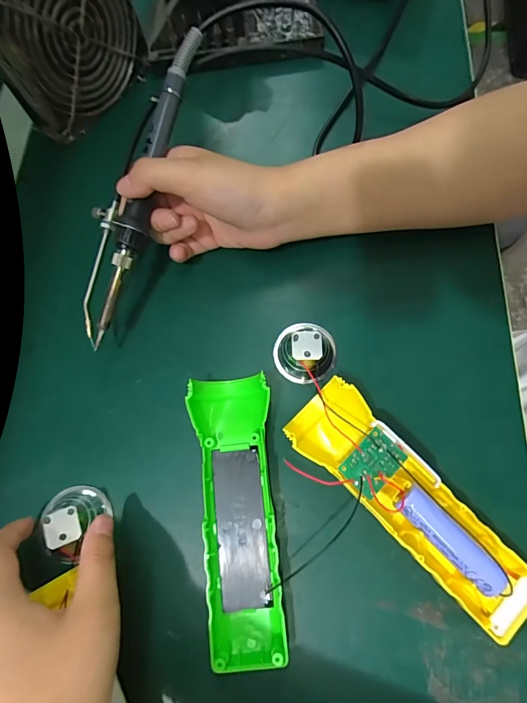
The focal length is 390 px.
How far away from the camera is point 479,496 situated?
0.243 metres

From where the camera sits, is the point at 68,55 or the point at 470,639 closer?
the point at 470,639

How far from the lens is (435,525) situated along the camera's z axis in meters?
0.213

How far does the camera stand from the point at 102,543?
0.216 metres

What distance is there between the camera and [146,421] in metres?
0.274

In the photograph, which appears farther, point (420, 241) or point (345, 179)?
point (420, 241)

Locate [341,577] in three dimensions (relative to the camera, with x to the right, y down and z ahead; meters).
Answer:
(0.048, 0.137, 0.237)

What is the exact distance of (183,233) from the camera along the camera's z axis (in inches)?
10.79

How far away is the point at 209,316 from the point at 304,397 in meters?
0.094

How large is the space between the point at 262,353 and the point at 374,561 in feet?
0.498

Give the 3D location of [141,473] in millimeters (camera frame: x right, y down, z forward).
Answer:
(-82, 82, 263)

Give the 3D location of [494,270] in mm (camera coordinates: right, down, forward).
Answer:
(170, -59, 287)

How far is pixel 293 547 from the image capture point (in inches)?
9.58

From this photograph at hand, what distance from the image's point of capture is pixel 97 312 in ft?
0.862

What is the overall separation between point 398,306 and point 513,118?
13.9cm

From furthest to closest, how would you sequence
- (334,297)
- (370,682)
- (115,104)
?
(115,104), (334,297), (370,682)

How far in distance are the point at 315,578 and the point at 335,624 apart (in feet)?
0.086

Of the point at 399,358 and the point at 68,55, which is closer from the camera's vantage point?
the point at 399,358

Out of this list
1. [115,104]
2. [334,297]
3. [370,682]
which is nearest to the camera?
[370,682]

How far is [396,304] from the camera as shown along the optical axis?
28.5cm

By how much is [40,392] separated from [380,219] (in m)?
0.269

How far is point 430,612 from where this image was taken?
229mm

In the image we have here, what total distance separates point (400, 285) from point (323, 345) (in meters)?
0.082
